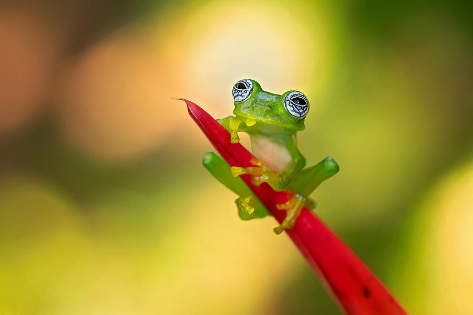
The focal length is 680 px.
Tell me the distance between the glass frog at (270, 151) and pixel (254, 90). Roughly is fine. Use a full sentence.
The segment joining the glass frog at (270, 151) and pixel (254, 90) has a length of 9 mm.
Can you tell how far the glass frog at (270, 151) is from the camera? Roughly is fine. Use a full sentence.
The distance between the camera and the glass frog at (270, 151) comes out to 96 mm.
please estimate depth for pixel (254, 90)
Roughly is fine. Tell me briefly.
In camera coordinates, pixel (254, 90) has a depth of 92 mm.
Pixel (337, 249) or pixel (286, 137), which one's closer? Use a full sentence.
Checking pixel (286, 137) against pixel (337, 249), the one with less depth is pixel (337, 249).
